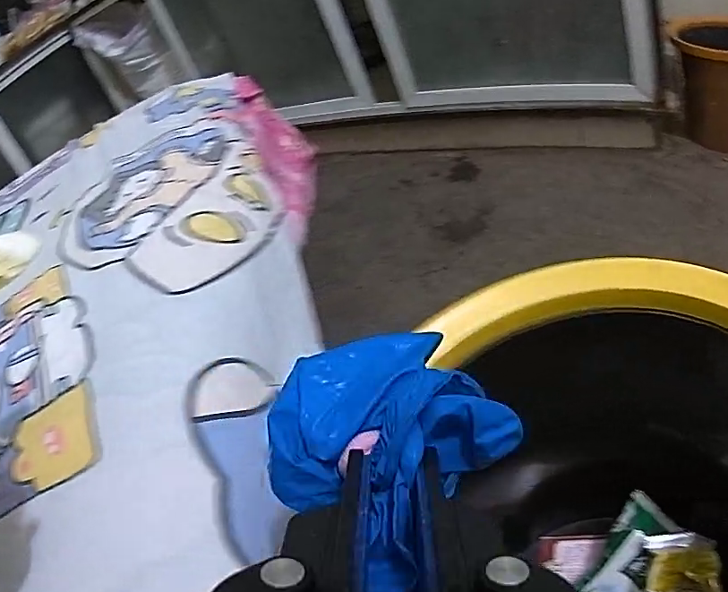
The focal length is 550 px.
Q: Checking: how far is point (689,203) from my camera right now?
1) 57.6 cm
2) 96.5 cm
3) 161.5 cm
4) 34.4 cm
A: 2) 96.5 cm
Q: Give the depth of point (577,259) relative to the camera.
1) 97.4 cm
2) 27.2 cm
3) 51.4 cm
4) 184.3 cm
A: 1) 97.4 cm
Q: How much distance separates the camera from point (687,11)?
1) 33.5 cm
2) 64.9 cm
3) 17.3 cm
4) 125.7 cm
A: 4) 125.7 cm
Q: I need to know which is nearer the camera, point (393,15) or point (309,448).
1) point (309,448)
2) point (393,15)
A: 1) point (309,448)
Q: How far away does point (626,145) sit from the point where this was shot?
1) 210.8 cm
2) 114.7 cm
A: 2) 114.7 cm
Q: Please give distance of point (626,145) from point (577,259).
1) 26.1 cm
2) 39.5 cm
A: 2) 39.5 cm
Q: I want to know how far point (146,417) is from the camera.
1) 12.8 cm
2) 25.5 cm
A: 2) 25.5 cm
